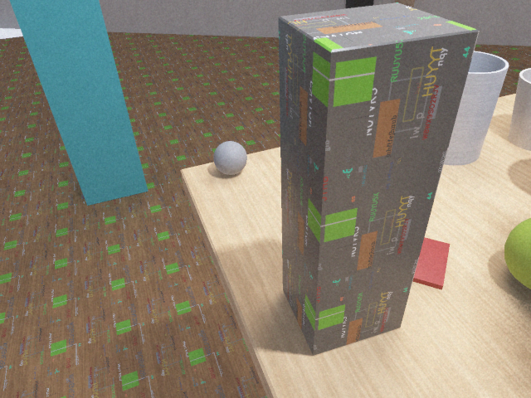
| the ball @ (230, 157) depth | 46.2 cm |
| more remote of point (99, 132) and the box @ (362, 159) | Point (99, 132) |
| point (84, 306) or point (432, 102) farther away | Point (84, 306) |
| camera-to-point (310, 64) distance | 18.6 cm |
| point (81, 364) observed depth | 111.5 cm |
